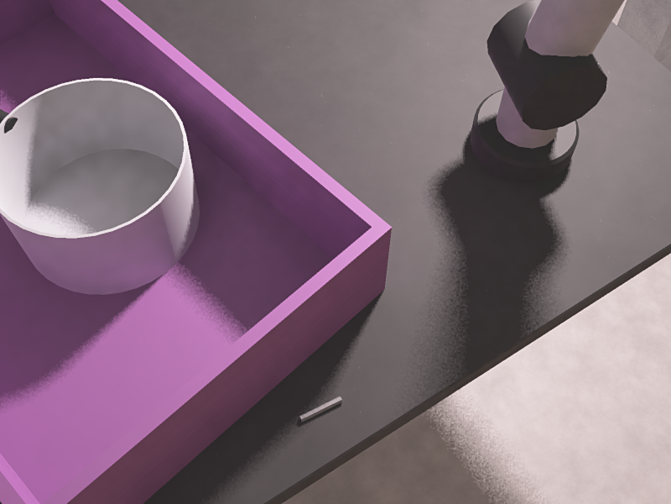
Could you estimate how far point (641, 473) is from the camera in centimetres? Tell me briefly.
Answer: Around 162.4 centimetres.
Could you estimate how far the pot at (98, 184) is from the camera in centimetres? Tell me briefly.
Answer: Around 93.4 centimetres.
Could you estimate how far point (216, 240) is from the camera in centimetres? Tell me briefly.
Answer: Around 90.0 centimetres.
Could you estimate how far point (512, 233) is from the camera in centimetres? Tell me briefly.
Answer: Around 91.0 centimetres.
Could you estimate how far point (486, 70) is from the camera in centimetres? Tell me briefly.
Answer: Around 103.8 centimetres.
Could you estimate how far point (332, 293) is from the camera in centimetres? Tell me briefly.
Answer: Around 76.8 centimetres.
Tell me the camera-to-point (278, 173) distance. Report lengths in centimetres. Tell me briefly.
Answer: It's 85.7 centimetres away.
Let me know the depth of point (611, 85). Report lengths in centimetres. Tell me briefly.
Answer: 102.6 centimetres or so.
